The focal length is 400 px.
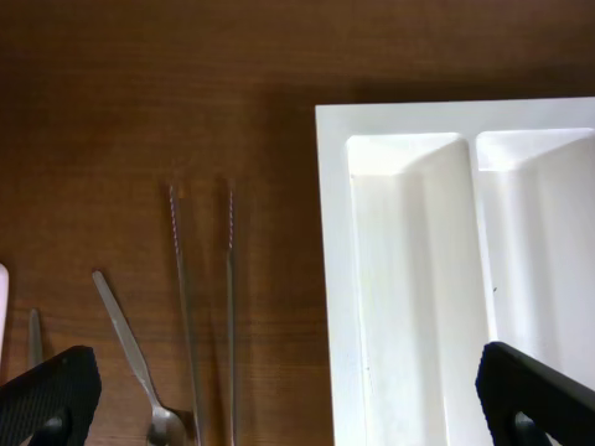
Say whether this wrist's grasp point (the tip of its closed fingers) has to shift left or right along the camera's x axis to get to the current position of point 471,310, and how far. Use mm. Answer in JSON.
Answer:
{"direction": "right", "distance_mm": 106}

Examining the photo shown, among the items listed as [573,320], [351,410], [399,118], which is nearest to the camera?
[351,410]

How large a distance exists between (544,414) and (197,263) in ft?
0.755

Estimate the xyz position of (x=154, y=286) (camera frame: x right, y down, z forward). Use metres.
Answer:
(-0.097, 0.043, 0.270)

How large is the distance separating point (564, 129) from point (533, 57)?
0.311ft

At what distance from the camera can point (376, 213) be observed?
281 millimetres

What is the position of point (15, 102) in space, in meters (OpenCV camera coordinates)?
(-0.204, -0.087, 0.285)

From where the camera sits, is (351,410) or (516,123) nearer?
(351,410)

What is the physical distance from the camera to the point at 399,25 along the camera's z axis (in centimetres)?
30.6

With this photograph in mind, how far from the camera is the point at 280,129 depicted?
29.0 cm

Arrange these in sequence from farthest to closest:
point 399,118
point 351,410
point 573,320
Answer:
1. point 573,320
2. point 399,118
3. point 351,410

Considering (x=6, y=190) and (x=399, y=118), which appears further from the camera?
(x=6, y=190)

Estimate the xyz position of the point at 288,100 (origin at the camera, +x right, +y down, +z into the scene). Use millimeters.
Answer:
(-7, -89, 293)

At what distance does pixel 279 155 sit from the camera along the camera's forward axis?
0.940 feet

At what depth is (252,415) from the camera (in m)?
0.260

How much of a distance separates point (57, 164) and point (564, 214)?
0.350 metres

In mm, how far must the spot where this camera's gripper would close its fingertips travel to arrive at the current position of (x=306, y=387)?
185

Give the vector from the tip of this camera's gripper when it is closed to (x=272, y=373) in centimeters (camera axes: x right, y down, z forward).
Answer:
(-1.4, 6.5, 16.9)

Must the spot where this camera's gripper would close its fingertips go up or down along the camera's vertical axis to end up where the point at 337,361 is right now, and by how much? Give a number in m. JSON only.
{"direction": "down", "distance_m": 0.041}

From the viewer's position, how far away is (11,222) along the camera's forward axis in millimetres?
273

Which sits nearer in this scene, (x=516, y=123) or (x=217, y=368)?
(x=516, y=123)

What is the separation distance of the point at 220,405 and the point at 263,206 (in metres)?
0.135

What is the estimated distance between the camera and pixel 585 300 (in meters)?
0.255

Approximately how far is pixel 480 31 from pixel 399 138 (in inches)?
5.51

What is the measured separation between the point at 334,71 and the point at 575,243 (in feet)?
0.662

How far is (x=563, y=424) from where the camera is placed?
2.68 inches

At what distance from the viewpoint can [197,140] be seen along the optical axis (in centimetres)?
28.6
